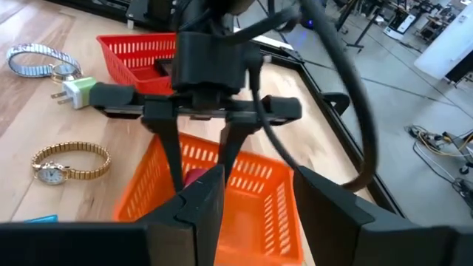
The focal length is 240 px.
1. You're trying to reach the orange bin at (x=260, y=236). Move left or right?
Right
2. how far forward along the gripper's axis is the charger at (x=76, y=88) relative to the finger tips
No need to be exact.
194 millimetres
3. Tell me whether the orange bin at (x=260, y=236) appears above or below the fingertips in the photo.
Below
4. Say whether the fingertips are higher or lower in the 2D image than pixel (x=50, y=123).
Lower
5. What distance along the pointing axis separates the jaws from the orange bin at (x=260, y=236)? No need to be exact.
109 millimetres
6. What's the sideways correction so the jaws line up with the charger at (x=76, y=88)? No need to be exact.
Left: 206 millimetres
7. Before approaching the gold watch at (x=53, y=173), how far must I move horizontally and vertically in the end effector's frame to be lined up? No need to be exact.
Left: 185 millimetres / down: 58 millimetres
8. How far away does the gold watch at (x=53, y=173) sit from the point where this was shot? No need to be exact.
226 millimetres
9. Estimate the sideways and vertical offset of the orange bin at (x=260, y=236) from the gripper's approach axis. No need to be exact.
Right: 15 millimetres / down: 140 millimetres
